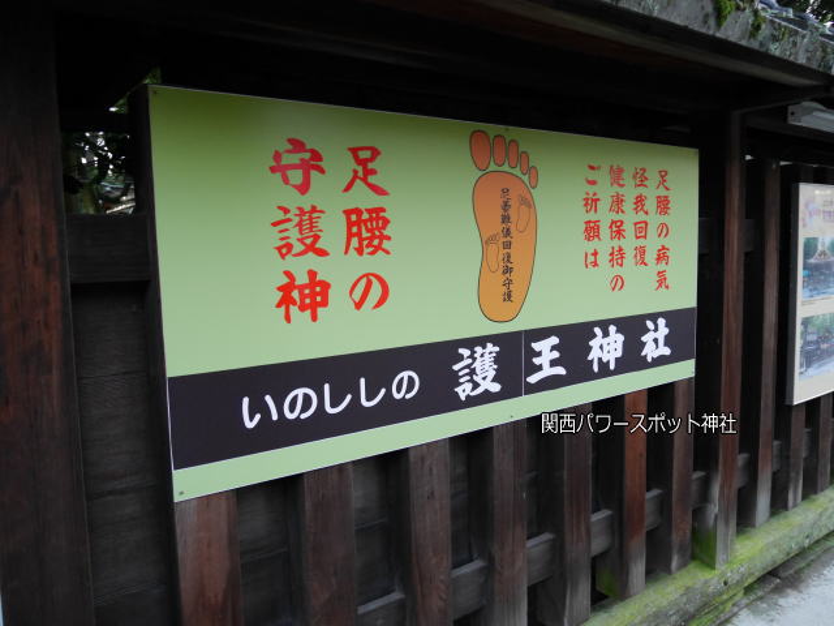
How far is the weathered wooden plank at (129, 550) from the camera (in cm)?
194.3
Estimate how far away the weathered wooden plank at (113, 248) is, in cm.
179.0
